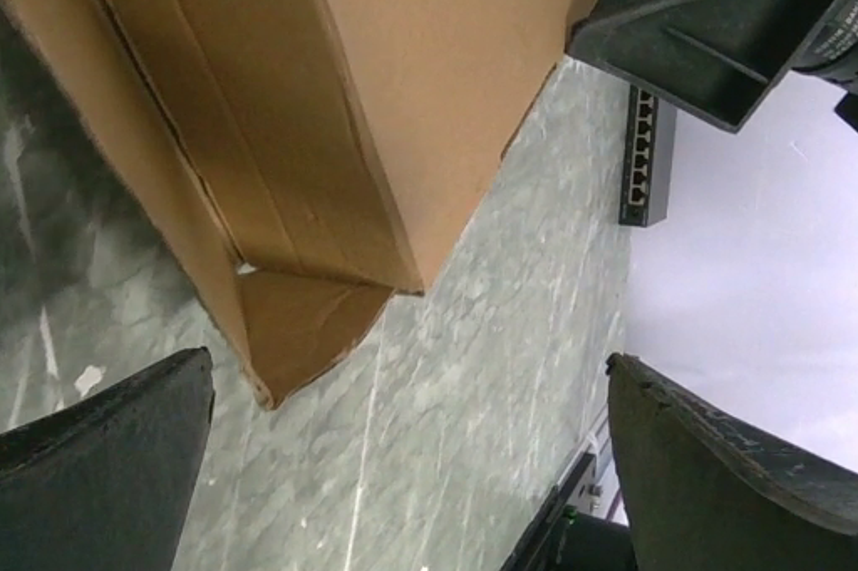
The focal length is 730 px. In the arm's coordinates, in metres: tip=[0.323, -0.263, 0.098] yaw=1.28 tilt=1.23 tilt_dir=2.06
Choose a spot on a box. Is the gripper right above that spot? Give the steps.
Box: pixel (294, 29)
Going straight down, the gripper lands at: (122, 322)
Error right in the picture ≈ -0.003 m
Error up in the picture ≈ 0.068 m
Picture right, in the arm's axes = (cos(yaw), sin(yaw)) = (cos(1.28), sin(1.28)) = (0.287, 0.958)
Picture up, in the arm's axes = (-sin(yaw), cos(yaw)) = (-0.958, 0.287)
Move = error right · picture right + error up · picture up = -0.003 · (0.287, 0.958) + 0.068 · (-0.958, 0.287) = (-0.066, 0.017) m
Target = tip + move = (0.323, -0.263) + (-0.066, 0.017) = (0.257, -0.246) m
Distance to move = √((-0.066)² + 0.017²) = 0.068 m
Lined up (within 0.02 m)? 0.068 ≥ 0.02, so no
